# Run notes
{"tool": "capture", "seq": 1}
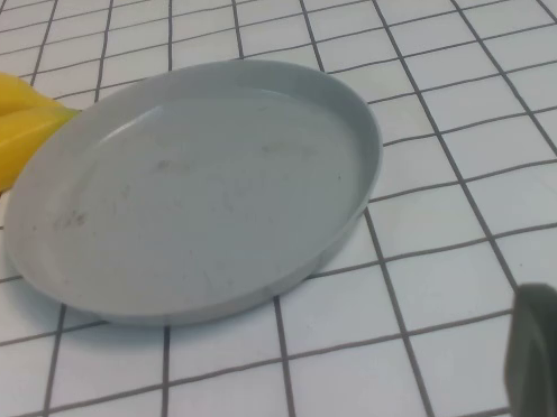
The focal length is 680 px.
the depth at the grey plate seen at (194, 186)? About 0.361 m from the camera.
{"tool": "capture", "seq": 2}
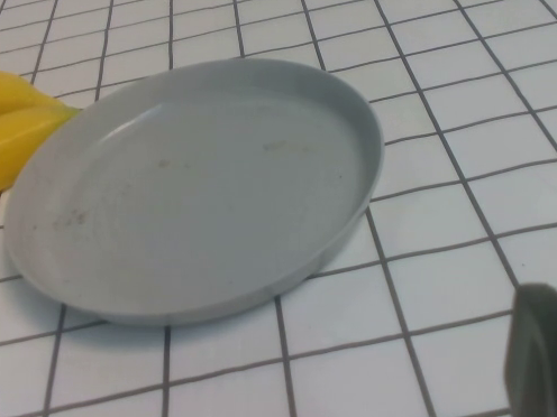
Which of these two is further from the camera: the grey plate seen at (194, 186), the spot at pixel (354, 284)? I'd go with the grey plate seen at (194, 186).
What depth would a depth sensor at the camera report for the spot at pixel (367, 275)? Close to 0.297 m.
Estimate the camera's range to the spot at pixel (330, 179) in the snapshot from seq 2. It's roughly 0.341 m from the lens.
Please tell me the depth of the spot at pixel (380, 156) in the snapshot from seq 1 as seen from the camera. The camera is 0.327 m from the spot at pixel (380, 156) in the snapshot from seq 1.
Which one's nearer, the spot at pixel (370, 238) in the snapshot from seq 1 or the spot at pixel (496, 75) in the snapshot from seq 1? I'd say the spot at pixel (370, 238) in the snapshot from seq 1.
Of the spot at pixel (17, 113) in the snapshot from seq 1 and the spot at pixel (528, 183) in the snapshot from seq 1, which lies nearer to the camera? The spot at pixel (528, 183) in the snapshot from seq 1 is nearer.
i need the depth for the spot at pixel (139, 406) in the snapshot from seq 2 It's roughly 0.272 m from the lens.
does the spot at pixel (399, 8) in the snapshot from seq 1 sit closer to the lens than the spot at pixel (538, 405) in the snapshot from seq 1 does no
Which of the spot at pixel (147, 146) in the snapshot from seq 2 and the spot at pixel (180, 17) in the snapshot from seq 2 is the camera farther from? The spot at pixel (180, 17) in the snapshot from seq 2, I'd say.
